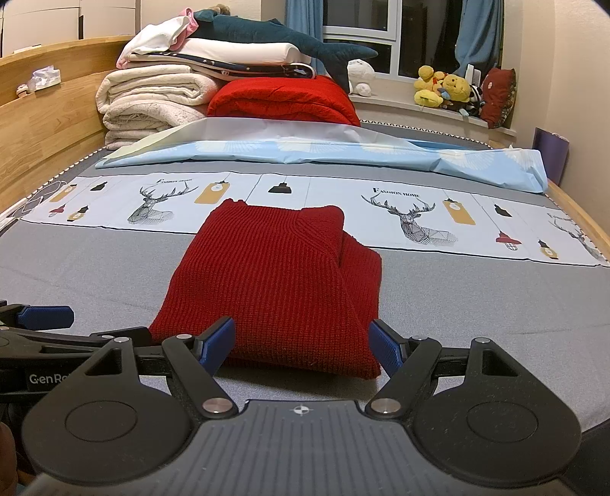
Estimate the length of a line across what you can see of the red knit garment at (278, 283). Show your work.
Actual size ≈ 27.4 cm
Opposite edges: (175, 270), (378, 296)
Apparent size = √((378 − 175)² + (296 − 270)²) = 205 px
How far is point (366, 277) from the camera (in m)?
0.402
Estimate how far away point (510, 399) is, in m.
0.050
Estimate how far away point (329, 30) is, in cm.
172.4
